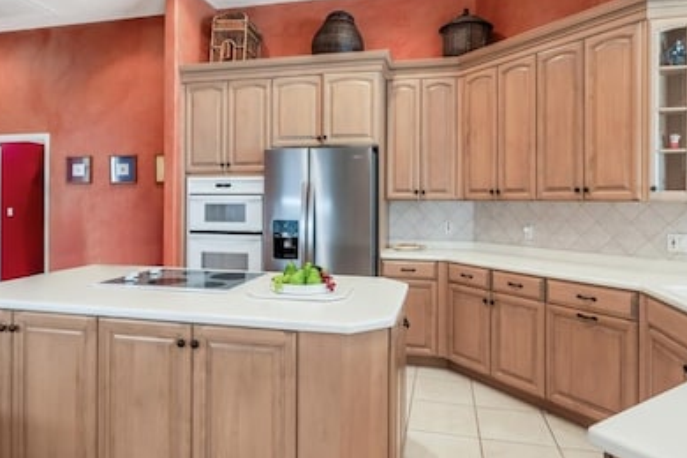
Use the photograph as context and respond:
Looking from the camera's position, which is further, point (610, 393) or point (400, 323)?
point (610, 393)

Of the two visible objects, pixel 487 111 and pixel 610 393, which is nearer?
pixel 610 393

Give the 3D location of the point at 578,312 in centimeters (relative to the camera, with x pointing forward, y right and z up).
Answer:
(281, 136, -48)

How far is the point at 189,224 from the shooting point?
3952 mm

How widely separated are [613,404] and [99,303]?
8.65ft

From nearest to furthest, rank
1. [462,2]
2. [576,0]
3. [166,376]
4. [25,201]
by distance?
1. [166,376]
2. [576,0]
3. [462,2]
4. [25,201]

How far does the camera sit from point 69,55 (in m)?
4.93

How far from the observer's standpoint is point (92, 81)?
4889 mm

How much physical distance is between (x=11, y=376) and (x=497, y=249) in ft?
10.8

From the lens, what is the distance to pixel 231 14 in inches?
163

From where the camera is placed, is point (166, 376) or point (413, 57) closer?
point (166, 376)

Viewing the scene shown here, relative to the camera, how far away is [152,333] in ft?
6.02

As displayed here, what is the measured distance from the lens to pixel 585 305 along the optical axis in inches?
109

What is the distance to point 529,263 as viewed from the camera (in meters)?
3.33

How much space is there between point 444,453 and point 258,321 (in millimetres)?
1470

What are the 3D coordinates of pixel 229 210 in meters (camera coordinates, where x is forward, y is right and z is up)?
(3.86, -0.93, 0.16)

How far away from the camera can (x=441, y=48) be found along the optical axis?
4.10 m

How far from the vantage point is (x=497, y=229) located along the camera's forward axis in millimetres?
3926

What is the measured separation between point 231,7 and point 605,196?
3.67m

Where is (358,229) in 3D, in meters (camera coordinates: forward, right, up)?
(3.60, 0.11, 0.00)

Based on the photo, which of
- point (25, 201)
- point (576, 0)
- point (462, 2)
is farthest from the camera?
point (25, 201)

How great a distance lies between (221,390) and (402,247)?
2.49 meters

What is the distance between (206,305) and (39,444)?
921 mm
